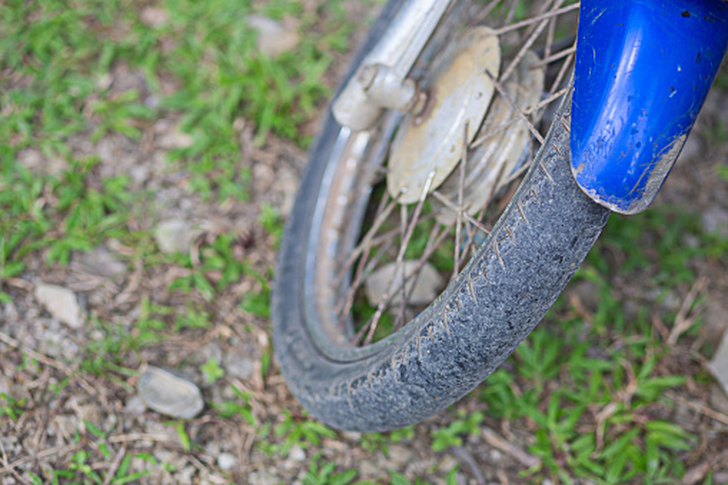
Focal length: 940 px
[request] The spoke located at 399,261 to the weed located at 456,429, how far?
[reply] 15.3cm or so.
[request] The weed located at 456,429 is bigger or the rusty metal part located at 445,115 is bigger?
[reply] The rusty metal part is bigger in reality.
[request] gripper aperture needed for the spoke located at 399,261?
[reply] Somewhere near 0.3cm.
